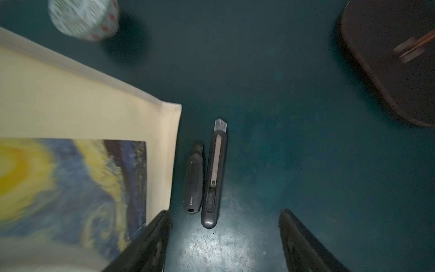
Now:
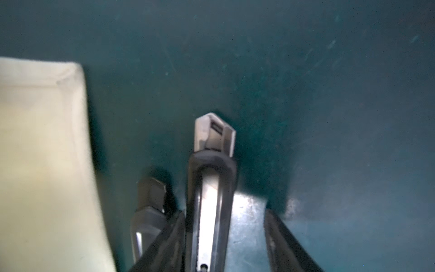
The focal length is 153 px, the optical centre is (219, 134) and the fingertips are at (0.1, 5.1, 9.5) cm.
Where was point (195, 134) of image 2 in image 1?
[214, 125]
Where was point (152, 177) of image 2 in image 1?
[197, 144]
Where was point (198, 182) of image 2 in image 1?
[215, 139]
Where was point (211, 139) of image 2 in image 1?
[219, 127]
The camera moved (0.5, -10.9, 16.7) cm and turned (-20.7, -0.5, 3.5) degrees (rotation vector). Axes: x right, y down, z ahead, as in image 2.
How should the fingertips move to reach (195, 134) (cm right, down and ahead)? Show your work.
Match in image 1: (214, 125)
Lens distortion: small
Corrected for the turn = (214, 125) rotated by (20.7, 0.5, -3.5) degrees = (213, 66)
Parallax in y = 66 − 134 = -68 px
Pixels from centre = 66 − 134 = -68 px
Depth = (focal length × move down − pixels from centre × move ahead) ÷ parallax = (153 × (-10.9) − (-68) × 16.7) ÷ (-68) = (-1667.7 − (-1135.6)) ÷ (-68) = -532.1 ÷ (-68) = 7.8 cm
Right of the camera = (x − centre x) × depth ÷ focal length = (195 − 219) × 7.8 ÷ 153 = -1.2 cm
Down from the camera = (y − centre y) × depth ÷ focal length = (134 − 134) × 7.8 ÷ 153 = 0.0 cm
From the fingertips = (right, down, depth) − fingertips = (-1.2, 0.0, 7.8) − (0.1, 5.1, 9.5) = (-1.3, -5.1, -1.7) cm
Between the fingers? no
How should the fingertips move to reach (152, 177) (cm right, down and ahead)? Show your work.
Match in image 1: (197, 144)
Lens distortion: small
Corrected for the turn = (197, 144) rotated by (20.7, 0.5, -3.5) degrees = (196, 89)
Parallax in y = 89 − 177 = -88 px
Pixels from centre = 89 − 134 = -45 px
Depth = (focal length × move down − pixels from centre × move ahead) ÷ parallax = (153 × (-10.9) − (-45) × 16.7) ÷ (-88) = (-1667.7 − (-751.5)) ÷ (-88) = -916.2 ÷ (-88) = 10.4 cm
Right of the camera ≈ -4.6 cm
Down from the camera ≈ 2.7 cm
From the fingertips = (right, down, depth) − fingertips = (-4.6, 2.7, 10.4) − (0.1, 5.1, 9.5) = (-4.7, -2.4, 0.9) cm
Between the fingers? no
